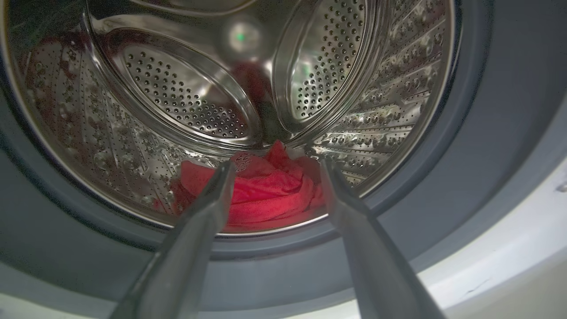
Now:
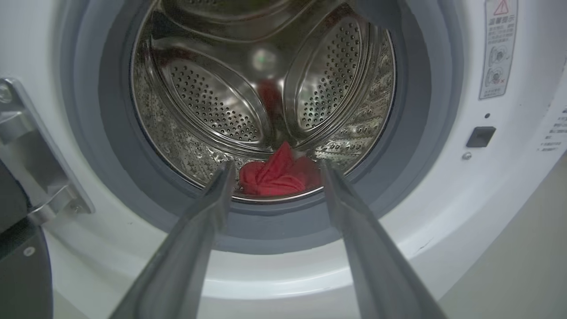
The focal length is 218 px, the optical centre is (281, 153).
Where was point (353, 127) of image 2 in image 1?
[360, 116]
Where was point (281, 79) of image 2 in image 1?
[269, 61]
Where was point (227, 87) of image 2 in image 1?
[201, 76]
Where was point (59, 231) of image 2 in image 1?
out of view
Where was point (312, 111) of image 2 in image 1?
[307, 98]
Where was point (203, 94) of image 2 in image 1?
[171, 86]
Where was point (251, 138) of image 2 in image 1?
[238, 134]
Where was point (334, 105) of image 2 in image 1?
[333, 89]
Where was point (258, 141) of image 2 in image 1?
[246, 137]
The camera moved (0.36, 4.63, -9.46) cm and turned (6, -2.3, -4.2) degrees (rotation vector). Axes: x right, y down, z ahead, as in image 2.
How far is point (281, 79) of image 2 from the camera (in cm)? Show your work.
Same point in image 1: (269, 61)
Lens distortion: small
Corrected for the turn = (269, 61) rotated by (-6, 2.3, 4.2) degrees = (284, 87)
Shift in y = 87 − 79 = 8 px, too small to triangulate
Depth ≈ 53.9 cm
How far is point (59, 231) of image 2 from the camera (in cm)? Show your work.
Same point in image 1: out of view, so can't triangulate
Depth ≈ 22.2 cm
